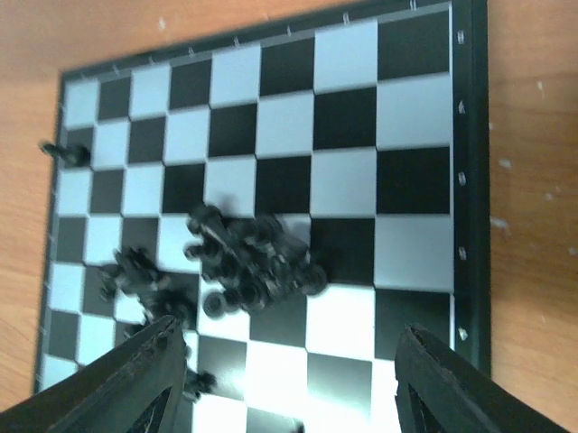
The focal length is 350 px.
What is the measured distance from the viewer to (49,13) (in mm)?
299

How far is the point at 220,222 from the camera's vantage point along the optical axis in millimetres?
181

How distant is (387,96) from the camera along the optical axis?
0.539 feet

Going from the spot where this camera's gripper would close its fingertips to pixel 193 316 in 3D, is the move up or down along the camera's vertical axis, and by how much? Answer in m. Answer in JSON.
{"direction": "down", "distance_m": 0.023}

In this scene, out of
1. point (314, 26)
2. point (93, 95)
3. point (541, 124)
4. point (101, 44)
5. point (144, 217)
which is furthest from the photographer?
point (101, 44)

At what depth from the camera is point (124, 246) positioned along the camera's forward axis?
0.720ft

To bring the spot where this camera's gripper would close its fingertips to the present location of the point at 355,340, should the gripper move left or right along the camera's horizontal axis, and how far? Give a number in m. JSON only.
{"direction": "right", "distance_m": 0.029}

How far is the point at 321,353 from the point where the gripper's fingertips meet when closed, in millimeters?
78

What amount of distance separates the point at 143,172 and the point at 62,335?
0.125 m

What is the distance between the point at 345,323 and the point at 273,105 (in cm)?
11.6

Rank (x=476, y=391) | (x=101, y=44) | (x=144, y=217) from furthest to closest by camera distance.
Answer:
(x=101, y=44) → (x=144, y=217) → (x=476, y=391)

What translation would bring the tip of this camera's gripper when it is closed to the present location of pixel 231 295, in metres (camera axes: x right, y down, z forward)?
(-0.026, 0.002, 0.058)

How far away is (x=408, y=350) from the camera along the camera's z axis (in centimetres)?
8.4

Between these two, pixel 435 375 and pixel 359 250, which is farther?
pixel 359 250

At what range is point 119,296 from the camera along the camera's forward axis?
0.217 m

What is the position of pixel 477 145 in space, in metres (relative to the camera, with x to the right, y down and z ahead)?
(0.080, -0.029, 0.149)

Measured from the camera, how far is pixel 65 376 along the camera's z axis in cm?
23.1

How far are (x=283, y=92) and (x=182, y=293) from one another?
0.123 m

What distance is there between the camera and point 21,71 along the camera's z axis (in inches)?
12.13

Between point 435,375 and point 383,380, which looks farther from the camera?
point 383,380

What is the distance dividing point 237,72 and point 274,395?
0.565ft

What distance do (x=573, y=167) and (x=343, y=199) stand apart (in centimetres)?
9.7

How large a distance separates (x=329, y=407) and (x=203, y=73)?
7.51 inches

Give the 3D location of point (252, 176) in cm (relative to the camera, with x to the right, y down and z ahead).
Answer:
(-1.9, -2.0, 18.8)

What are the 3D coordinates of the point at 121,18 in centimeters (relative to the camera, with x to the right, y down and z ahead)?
(-12.6, -14.8, 26.3)

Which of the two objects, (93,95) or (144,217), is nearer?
(144,217)

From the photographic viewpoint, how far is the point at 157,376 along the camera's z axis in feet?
0.253
